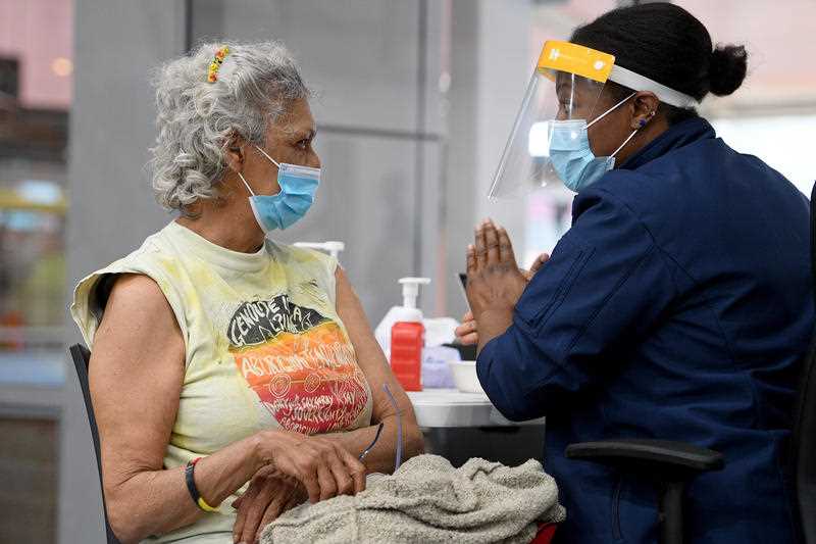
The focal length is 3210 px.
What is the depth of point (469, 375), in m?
4.827
